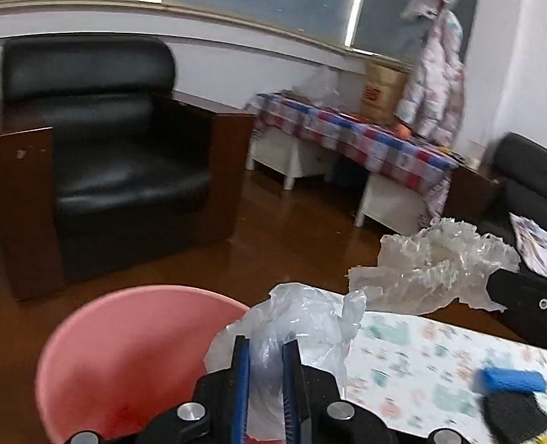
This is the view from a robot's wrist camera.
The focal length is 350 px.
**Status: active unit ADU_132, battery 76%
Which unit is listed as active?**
ADU_132

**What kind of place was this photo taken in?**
It looks like an indoor sitting area with a brown floor and black armchairs.

**Please compare the patterned table located at (446,363) and the surface at (513,87) and say which is nearer to the camera.**
the patterned table located at (446,363)

**Please report the distance between the lens and the pink basin located at (127,368).**
about 33.9 cm

**How far back from the lens is the blue sponge located at (512,380)?**
about 31.5 cm

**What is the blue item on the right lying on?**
The blue item is on the surface with the white patterned covering.

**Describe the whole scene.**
A gripper is holding a crumpled clear plastic bag near a pink basin and a surface with a light floral covering. Another gripper on the right holds a second piece of crumpled plastic. Behind them are black seats with wooden arms and a table with a checkered cloth.

